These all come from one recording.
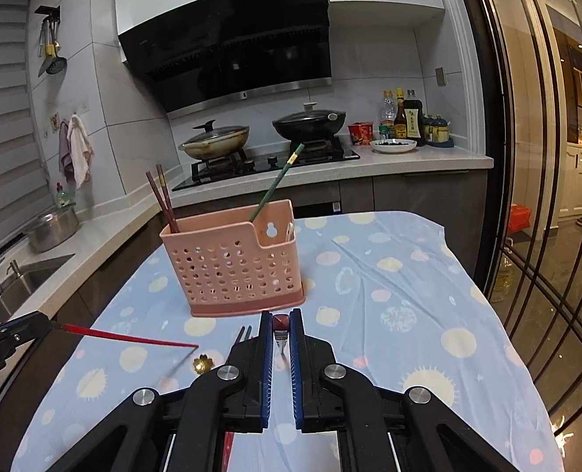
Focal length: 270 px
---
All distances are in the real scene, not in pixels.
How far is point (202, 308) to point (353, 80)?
Straight line: 136.5 cm.

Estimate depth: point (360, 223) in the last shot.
That's 61.0 cm.

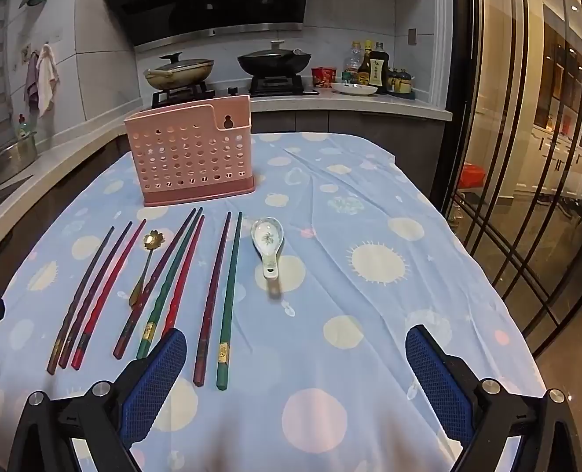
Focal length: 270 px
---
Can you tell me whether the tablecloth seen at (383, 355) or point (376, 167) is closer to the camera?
The tablecloth seen at (383, 355) is closer.

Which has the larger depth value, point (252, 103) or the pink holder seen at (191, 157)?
Point (252, 103) lies farther out.

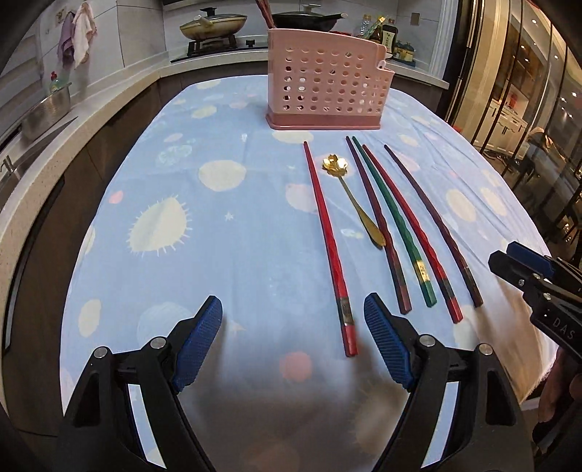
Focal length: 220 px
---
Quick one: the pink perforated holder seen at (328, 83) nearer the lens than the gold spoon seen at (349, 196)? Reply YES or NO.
NO

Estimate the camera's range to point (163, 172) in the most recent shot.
22.0 cm.

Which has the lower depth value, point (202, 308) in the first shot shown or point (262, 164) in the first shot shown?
Point (202, 308) in the first shot shown.

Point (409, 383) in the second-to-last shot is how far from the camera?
About 17.3 cm.

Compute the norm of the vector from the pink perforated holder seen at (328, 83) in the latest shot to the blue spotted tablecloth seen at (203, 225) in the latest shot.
It comes to 23.6 cm.

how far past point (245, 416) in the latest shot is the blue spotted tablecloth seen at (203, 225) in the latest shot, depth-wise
Roughly 8.2 cm farther from the camera.

